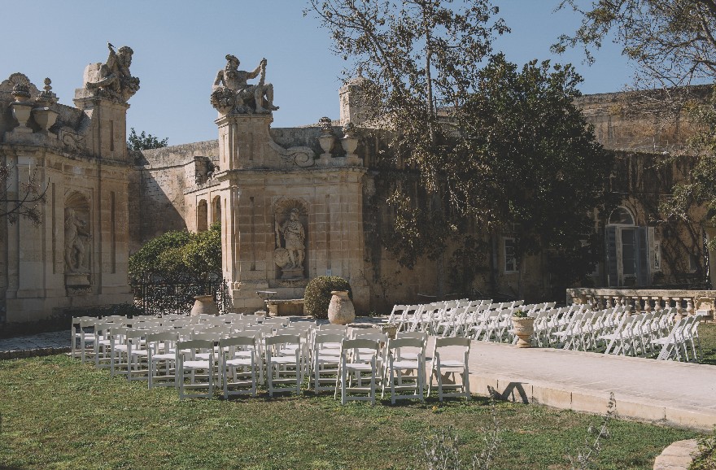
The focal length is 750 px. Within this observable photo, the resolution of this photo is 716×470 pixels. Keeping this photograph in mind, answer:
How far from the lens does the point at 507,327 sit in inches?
587

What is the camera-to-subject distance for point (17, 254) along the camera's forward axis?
644 inches

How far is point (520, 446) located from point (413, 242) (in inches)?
552

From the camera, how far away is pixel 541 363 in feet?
33.0

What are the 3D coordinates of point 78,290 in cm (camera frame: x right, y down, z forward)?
(-671, 134, 1794)

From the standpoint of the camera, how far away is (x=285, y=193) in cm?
1998

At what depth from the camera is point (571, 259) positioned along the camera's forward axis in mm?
22281

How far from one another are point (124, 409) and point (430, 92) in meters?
14.3

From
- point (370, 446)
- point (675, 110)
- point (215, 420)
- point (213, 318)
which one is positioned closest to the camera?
point (370, 446)

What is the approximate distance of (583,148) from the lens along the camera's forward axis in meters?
20.7

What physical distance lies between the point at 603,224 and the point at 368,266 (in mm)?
8961

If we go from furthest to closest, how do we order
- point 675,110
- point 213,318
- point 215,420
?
point 675,110 → point 213,318 → point 215,420

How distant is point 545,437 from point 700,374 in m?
3.52

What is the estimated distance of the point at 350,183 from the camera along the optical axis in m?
19.9

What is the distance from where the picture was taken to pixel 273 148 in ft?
65.4

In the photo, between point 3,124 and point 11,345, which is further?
point 3,124

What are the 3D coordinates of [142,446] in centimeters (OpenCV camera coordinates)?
(-180, 178, 626)

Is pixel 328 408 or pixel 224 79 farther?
pixel 224 79

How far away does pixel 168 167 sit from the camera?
3080 centimetres

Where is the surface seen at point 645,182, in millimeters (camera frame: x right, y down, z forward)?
(9897, -1806, 25703)

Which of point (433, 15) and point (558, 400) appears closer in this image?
point (558, 400)

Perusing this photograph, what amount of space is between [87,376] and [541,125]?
14280mm

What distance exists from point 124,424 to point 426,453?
404cm
